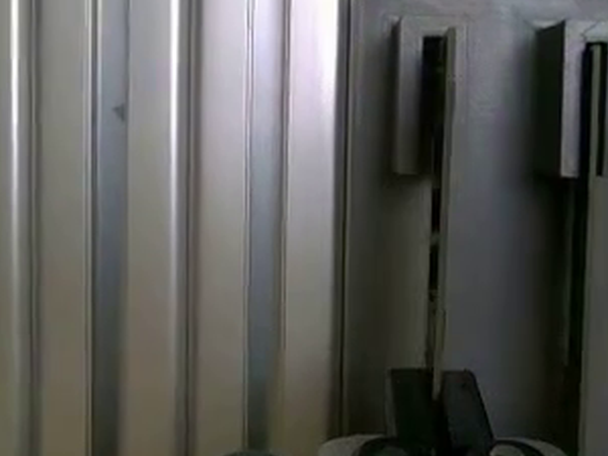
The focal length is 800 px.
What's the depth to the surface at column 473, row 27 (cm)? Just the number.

19.0

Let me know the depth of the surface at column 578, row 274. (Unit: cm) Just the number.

19.0

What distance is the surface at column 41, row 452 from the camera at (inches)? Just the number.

8.4

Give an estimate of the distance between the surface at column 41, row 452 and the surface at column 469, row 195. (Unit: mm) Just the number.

127

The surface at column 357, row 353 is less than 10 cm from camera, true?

Nope.

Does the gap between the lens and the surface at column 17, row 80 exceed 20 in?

Nope.

